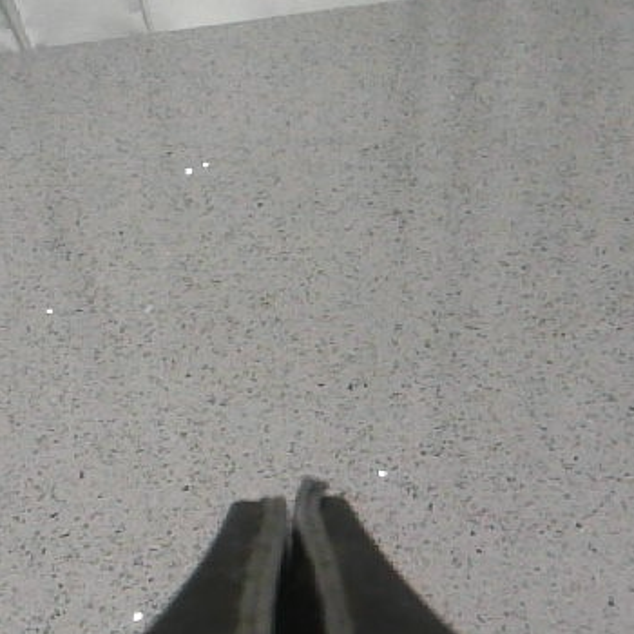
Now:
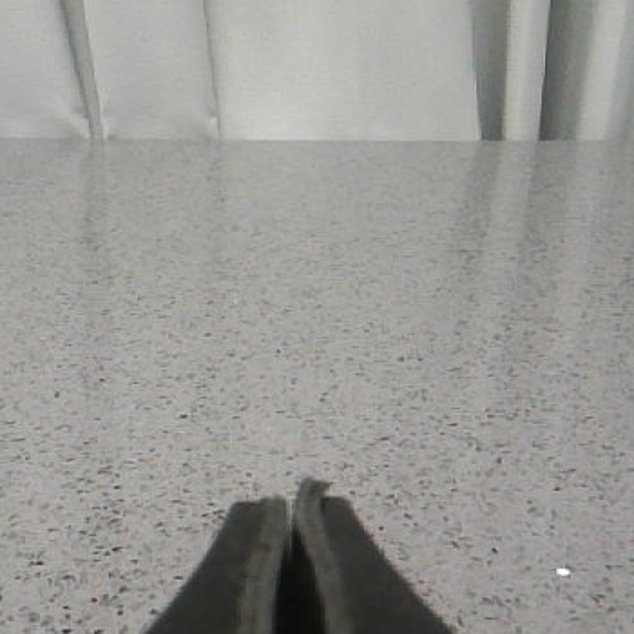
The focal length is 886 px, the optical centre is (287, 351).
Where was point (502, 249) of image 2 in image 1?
[432, 197]
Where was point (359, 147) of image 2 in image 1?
[290, 28]
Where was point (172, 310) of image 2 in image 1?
[154, 339]
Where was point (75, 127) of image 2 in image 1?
[1, 42]
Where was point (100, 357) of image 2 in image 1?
[107, 415]
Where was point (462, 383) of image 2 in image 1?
[403, 406]
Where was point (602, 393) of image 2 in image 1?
[512, 403]
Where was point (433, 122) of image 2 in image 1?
out of view
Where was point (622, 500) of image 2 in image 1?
[522, 533]
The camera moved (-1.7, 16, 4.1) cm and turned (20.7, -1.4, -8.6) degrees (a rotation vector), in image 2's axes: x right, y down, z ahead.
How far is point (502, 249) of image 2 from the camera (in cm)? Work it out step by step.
Match in image 1: (432, 197)
Lens distortion: small
With the camera's turn undone = (432, 197) rotated by (-20.7, 1.4, 8.6) degrees = (453, 545)
Disparity in y = 545 - 249 = 296 px
Pixels from centre = 545 - 351 = 194 px
Depth = (focal length · move down - pixels from centre · move ahead) / disparity = (886 · 16 - 194 · 4.1) / 296 = (14176 - 795.4) / 296 = 13380.6 / 296 = 45.2 cm
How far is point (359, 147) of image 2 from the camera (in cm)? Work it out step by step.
Match in image 1: (290, 28)
Lens distortion: small
With the camera's turn undone = (290, 28) rotated by (-20.7, 1.4, 8.6) degrees = (333, 365)
Disparity in y = 365 - 147 = 218 px
Pixels from centre = 365 - 351 = 14 px
Depth = (focal length · move down - pixels from centre · move ahead) / disparity = (886 · 16 - 14 · 4.1) / 218 = (14176 - 57.4) / 218 = 14118.6 / 218 = 64.8 cm
